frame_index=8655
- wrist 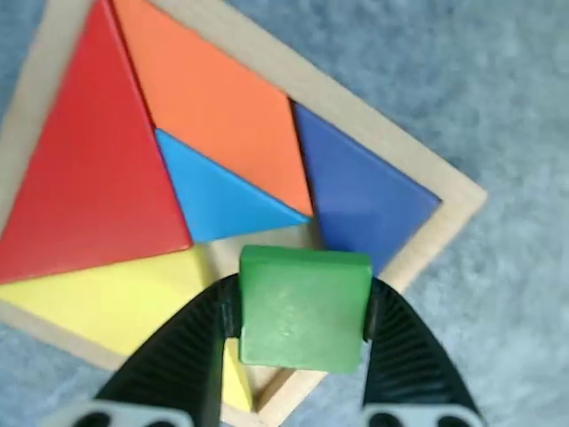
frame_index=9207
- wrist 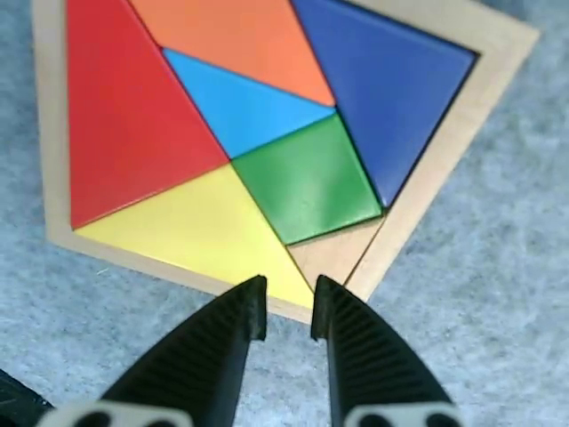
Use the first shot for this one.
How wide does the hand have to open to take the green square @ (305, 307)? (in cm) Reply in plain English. The green square @ (305, 307) is roughly 3.4 cm across.
